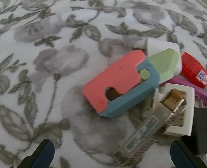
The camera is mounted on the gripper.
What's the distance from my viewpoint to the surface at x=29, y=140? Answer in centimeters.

The depth is 13.1 centimeters.

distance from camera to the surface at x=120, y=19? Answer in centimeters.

20.2 centimeters or so.

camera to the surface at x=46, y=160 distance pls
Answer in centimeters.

Depth: 8.6 centimeters.

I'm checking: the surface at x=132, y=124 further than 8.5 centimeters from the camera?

Yep.

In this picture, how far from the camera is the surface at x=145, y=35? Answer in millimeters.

Looks like 195 millimeters.

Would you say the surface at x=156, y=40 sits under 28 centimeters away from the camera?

Yep.

